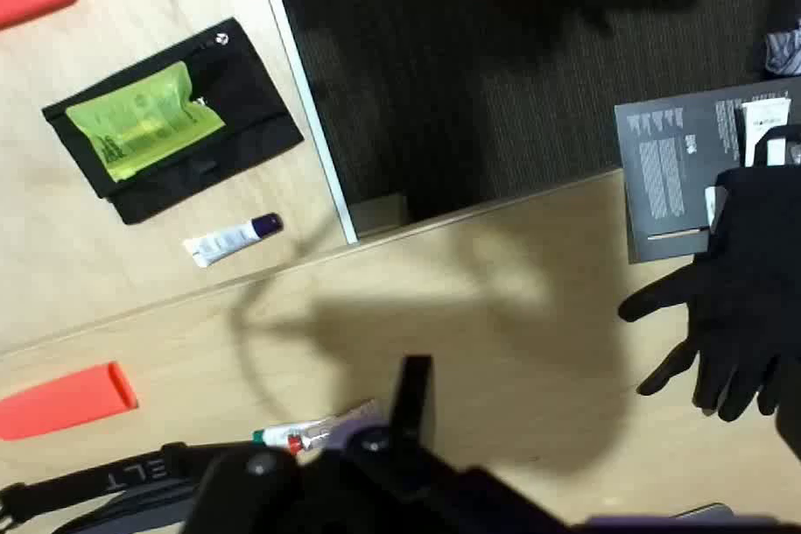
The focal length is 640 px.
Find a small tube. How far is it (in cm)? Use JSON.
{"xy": [212, 246], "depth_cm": 55.5}
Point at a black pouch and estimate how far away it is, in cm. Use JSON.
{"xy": [231, 84], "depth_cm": 51.1}
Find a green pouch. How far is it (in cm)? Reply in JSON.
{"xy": [142, 121], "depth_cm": 49.8}
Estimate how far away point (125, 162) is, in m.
0.51
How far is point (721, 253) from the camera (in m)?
0.52
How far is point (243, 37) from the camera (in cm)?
50.4
